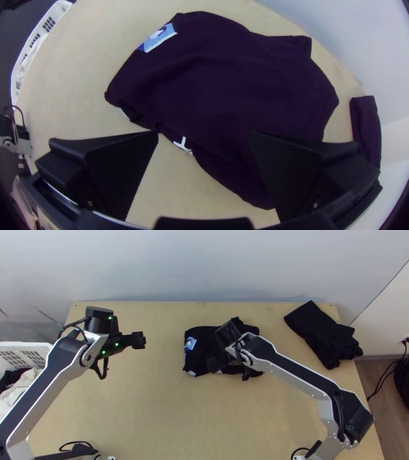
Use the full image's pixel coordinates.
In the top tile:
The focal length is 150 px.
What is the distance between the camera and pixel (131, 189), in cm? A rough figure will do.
It's 7 cm away.
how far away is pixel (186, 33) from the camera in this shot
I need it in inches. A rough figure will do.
Maybe 7 in.
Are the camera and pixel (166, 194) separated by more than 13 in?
No
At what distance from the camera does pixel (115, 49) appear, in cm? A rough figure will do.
Looks like 24 cm.
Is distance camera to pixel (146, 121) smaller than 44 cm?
Yes
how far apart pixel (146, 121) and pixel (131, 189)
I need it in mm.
Looks like 132 mm.
